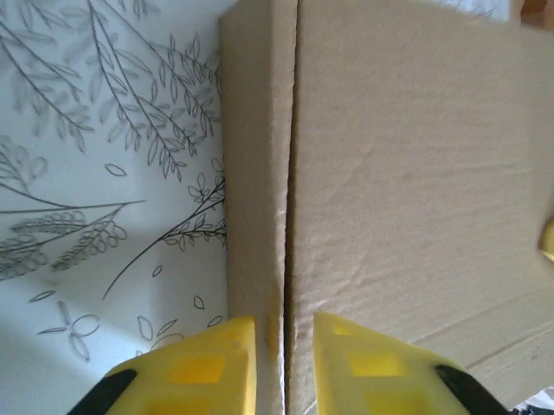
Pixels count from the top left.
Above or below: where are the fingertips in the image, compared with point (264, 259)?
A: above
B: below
B

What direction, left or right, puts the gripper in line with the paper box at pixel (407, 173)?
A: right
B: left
A

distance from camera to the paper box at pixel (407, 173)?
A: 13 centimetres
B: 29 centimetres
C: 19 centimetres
A

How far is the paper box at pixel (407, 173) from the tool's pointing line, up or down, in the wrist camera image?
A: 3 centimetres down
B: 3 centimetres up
B

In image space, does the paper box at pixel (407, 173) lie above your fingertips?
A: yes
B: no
A

